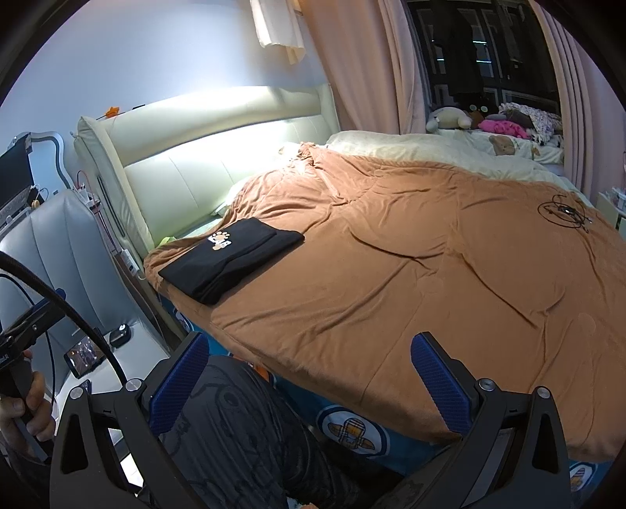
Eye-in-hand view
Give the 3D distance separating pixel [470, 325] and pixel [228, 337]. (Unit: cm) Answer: 42.9 cm
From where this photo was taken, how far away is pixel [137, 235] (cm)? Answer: 84.8 cm
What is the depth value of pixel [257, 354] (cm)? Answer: 40.7 cm
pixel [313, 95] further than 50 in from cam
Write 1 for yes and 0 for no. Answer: 1
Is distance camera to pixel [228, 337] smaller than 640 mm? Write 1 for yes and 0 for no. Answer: 1
